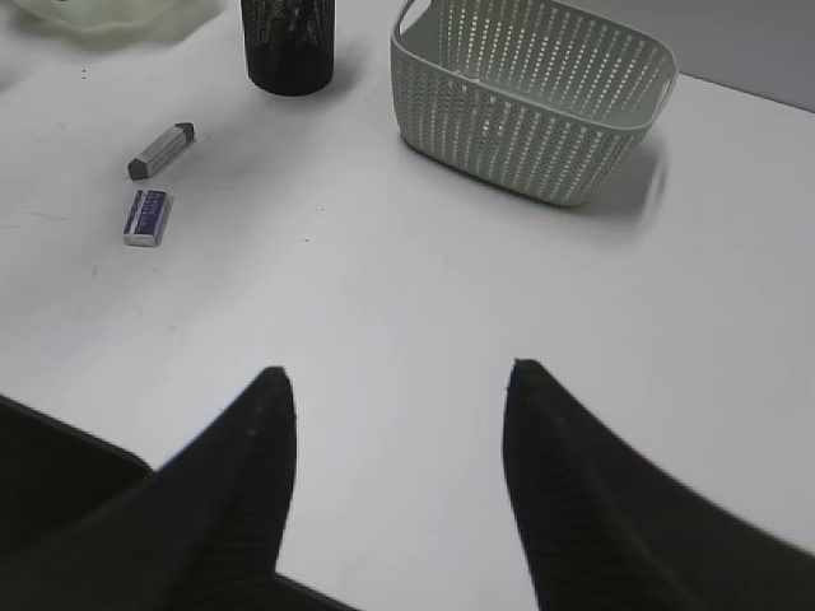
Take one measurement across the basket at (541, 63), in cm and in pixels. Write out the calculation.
Actual span ≈ 19.0 cm
Edge pixels: (391, 40), (642, 136)
Span in pixels = √((642 - 391)² + (136 - 40)²) = 269 px
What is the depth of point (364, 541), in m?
0.324
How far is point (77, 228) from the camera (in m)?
0.433
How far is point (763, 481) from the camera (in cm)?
36.8
